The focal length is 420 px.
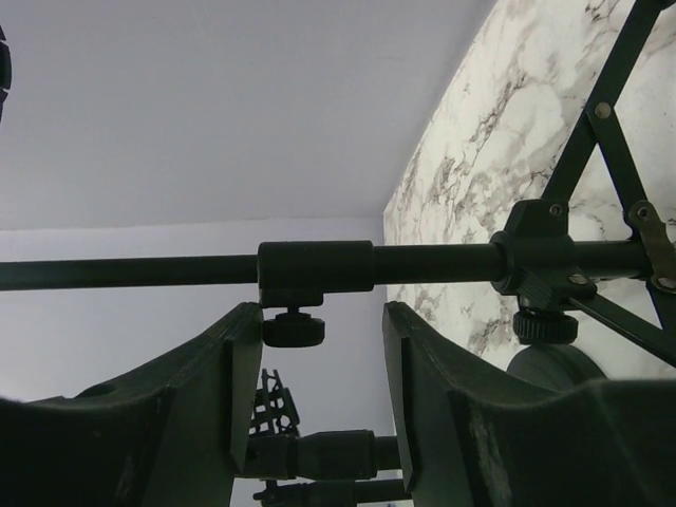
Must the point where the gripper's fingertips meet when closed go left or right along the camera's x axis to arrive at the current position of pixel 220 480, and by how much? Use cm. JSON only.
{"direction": "left", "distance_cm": 2.1}

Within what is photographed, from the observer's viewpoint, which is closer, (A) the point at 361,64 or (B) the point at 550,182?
(B) the point at 550,182

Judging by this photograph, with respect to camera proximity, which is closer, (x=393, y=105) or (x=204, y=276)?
(x=204, y=276)

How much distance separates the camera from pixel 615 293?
7.45 inches

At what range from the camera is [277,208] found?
32.73 inches

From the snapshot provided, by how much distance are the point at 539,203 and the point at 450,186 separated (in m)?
0.280

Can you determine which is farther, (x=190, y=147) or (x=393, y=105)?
(x=190, y=147)

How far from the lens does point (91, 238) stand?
866 mm

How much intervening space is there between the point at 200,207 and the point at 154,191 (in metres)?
0.097

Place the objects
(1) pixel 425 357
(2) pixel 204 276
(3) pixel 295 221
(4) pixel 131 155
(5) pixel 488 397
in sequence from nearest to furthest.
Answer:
(5) pixel 488 397, (1) pixel 425 357, (2) pixel 204 276, (4) pixel 131 155, (3) pixel 295 221

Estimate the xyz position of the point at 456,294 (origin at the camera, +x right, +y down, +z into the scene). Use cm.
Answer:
(11.4, 3.8, 40.8)

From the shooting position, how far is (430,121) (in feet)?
1.661

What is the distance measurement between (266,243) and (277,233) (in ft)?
2.468

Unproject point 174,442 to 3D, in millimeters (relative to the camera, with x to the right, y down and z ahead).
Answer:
(-27, 31, 68)

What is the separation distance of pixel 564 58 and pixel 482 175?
0.403 ft

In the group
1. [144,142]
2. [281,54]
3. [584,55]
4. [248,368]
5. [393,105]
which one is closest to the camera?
[248,368]

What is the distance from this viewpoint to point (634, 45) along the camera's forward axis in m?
0.140

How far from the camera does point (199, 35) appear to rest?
0.355 m

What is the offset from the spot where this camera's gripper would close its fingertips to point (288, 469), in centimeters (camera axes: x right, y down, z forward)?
(-2.2, 9.7, 7.5)

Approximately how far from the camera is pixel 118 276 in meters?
0.141

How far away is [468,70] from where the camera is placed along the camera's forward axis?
0.366 metres

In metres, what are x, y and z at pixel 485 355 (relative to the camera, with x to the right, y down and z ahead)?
(0.119, 0.082, 0.341)

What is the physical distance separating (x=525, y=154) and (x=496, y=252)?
0.502 ft

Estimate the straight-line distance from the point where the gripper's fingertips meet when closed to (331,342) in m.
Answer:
0.716

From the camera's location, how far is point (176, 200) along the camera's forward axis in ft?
2.522

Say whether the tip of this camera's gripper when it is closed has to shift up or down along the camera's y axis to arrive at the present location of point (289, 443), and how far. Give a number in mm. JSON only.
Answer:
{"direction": "down", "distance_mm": 85}

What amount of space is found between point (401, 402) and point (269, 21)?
0.339m
